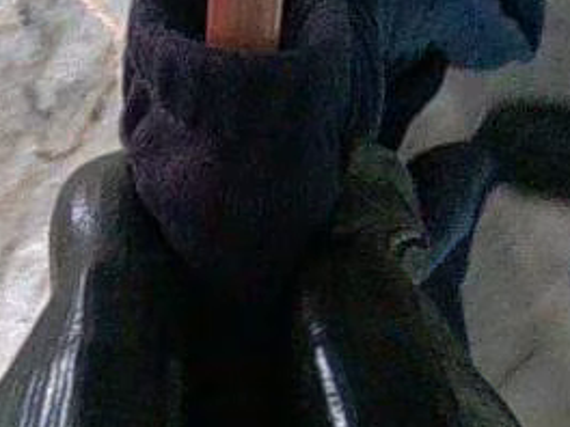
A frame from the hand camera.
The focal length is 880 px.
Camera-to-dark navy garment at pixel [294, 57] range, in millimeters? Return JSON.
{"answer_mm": 70}
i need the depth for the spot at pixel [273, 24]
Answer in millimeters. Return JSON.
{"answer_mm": 73}
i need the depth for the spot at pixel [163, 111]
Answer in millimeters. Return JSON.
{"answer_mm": 73}
